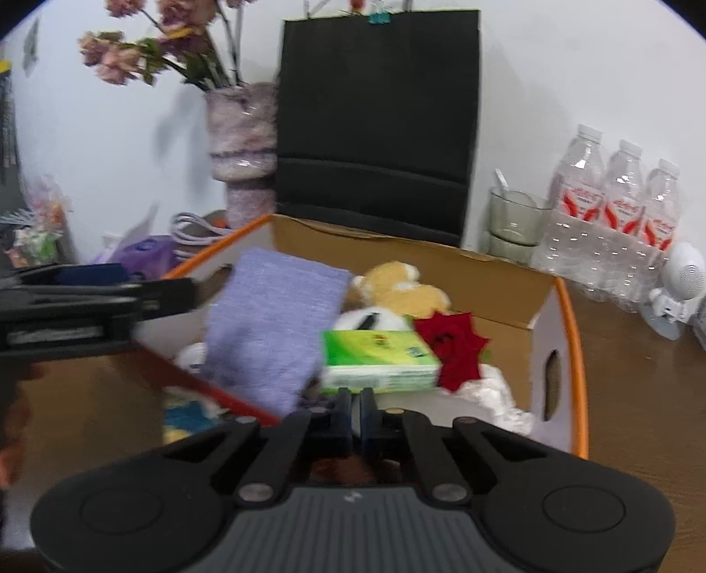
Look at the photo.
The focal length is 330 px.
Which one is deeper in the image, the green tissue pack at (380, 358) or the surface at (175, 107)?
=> the surface at (175, 107)
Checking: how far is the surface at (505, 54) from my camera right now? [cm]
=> 32.3 cm
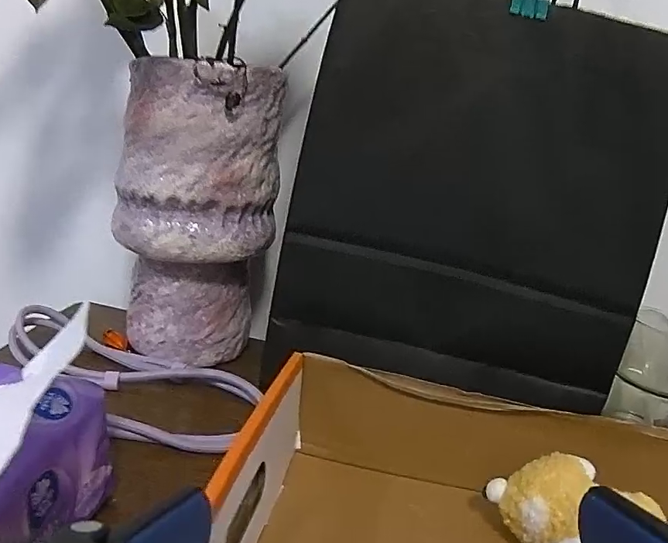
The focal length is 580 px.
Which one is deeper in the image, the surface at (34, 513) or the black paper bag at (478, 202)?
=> the black paper bag at (478, 202)
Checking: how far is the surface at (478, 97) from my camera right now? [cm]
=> 37.0 cm
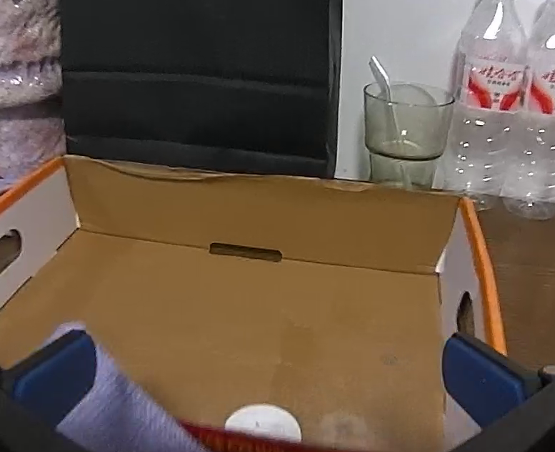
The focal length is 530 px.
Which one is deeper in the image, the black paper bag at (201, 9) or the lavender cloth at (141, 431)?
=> the black paper bag
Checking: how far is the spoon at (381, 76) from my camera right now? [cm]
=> 51.7 cm
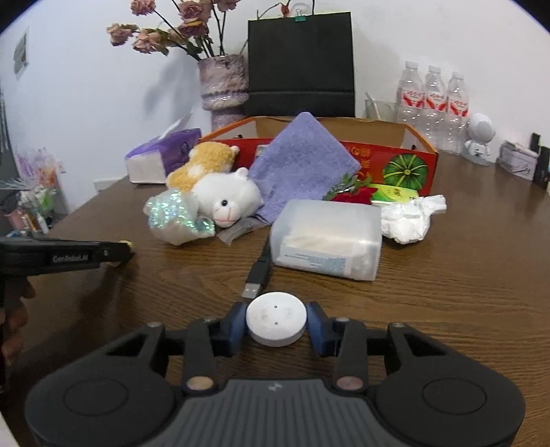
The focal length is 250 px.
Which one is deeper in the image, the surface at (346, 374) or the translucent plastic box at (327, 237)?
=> the translucent plastic box at (327, 237)
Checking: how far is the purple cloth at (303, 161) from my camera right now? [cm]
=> 29.6 cm
